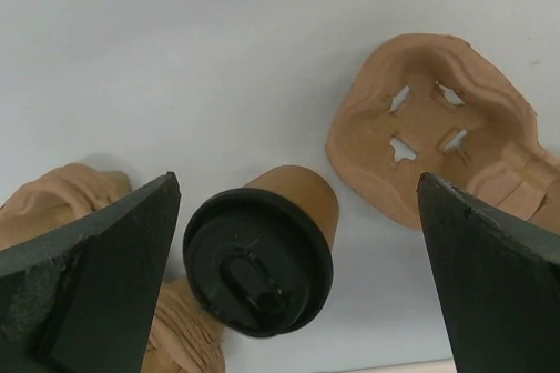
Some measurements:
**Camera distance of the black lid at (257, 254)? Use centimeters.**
22.6 centimeters

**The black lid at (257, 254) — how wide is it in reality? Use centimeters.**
8.7 centimeters

